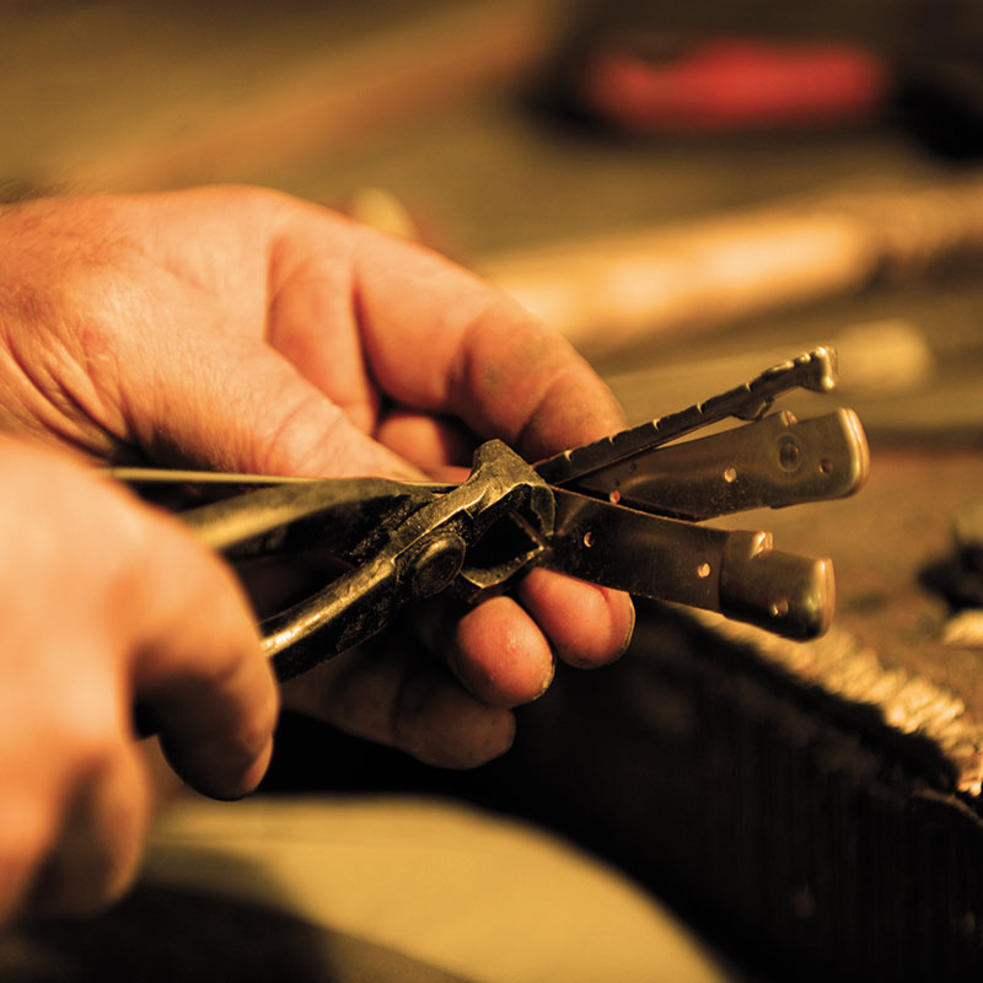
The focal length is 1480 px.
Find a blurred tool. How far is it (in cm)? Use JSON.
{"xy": [729, 85], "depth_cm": 46.8}
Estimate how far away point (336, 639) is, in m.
0.17
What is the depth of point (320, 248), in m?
0.23
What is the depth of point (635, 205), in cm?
44.6
